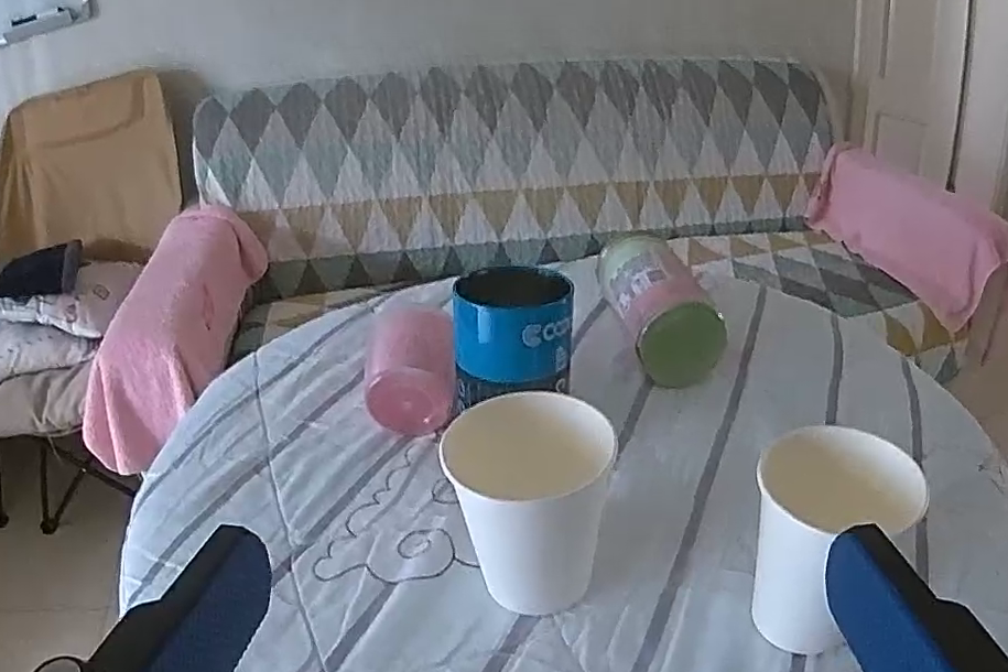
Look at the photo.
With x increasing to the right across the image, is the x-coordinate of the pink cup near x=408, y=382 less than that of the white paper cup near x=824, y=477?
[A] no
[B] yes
B
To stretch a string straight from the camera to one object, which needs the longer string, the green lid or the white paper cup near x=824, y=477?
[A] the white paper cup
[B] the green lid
B
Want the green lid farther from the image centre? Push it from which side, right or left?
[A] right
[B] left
B
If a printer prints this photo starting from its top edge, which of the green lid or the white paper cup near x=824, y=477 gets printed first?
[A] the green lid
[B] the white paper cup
A
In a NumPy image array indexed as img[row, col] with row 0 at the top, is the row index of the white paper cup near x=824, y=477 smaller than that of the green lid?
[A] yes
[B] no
B
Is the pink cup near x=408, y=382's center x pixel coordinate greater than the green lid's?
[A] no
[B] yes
A
